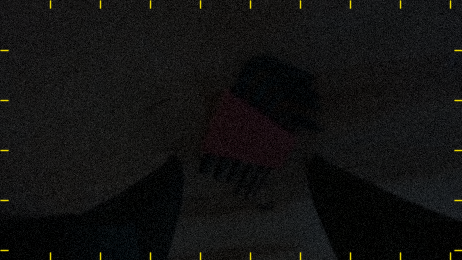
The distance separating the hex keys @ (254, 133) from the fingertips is 2.0 centimeters.
